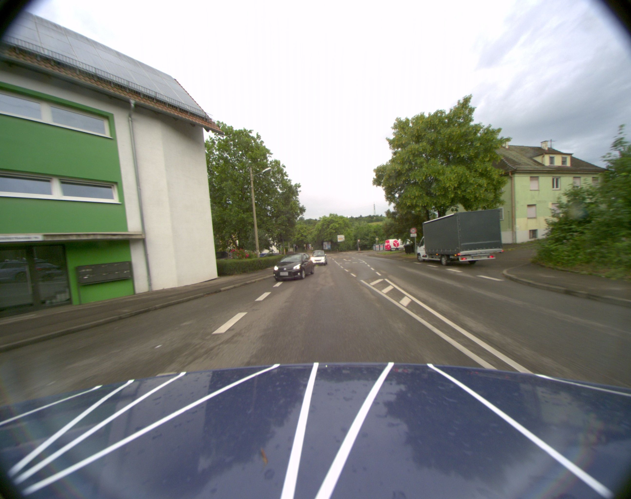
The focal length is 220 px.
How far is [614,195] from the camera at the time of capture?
292 inches

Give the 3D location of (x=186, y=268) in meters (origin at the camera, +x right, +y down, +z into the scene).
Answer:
(-7.00, 0.90, 11.92)

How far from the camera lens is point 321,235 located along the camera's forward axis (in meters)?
67.7

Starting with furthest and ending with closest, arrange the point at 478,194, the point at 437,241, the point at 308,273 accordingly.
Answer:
the point at 478,194 → the point at 437,241 → the point at 308,273

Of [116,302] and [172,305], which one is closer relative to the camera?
[172,305]

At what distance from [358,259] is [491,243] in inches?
689

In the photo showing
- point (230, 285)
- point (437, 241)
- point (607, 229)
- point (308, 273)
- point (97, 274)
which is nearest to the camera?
point (607, 229)

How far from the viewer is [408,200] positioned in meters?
18.4

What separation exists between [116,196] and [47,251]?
3.87 m

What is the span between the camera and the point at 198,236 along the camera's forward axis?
1265cm

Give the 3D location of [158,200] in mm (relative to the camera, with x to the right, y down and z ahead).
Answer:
(-7573, -2456, 10584)

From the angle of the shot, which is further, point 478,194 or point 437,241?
point 478,194

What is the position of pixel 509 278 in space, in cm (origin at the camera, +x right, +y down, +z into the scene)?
(788, 109, 904)

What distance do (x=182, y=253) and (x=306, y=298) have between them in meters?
7.79

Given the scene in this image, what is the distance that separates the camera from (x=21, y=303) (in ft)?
29.8

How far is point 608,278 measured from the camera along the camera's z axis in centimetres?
702

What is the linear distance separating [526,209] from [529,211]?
0.48 metres

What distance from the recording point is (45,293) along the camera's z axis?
9556mm

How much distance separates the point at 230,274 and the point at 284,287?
6.63 m

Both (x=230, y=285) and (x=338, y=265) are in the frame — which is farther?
(x=338, y=265)

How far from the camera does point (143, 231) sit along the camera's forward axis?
1015cm

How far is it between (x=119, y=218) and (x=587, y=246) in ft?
61.3

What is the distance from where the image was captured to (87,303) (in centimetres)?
867
